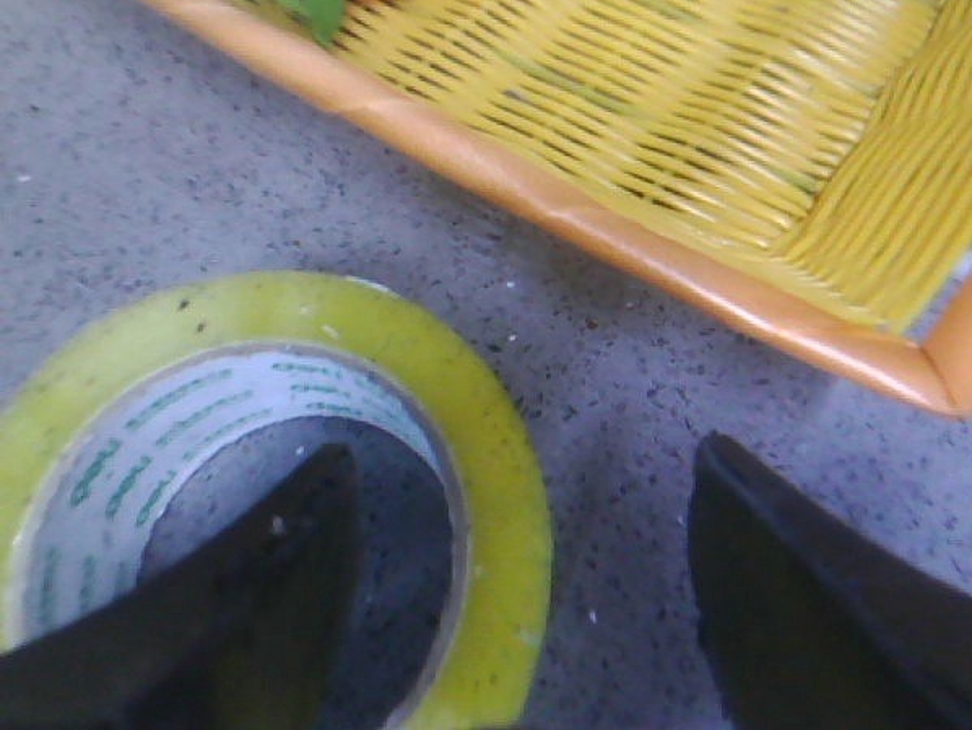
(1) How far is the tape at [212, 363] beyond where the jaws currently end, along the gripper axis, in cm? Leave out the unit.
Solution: 4.1
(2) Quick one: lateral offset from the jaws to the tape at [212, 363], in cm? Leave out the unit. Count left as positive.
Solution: 5.7
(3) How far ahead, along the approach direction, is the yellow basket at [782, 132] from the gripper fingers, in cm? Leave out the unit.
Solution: 13.2
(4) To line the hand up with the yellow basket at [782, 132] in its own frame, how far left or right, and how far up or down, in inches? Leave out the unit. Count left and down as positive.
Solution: (-3.0, -1.5)
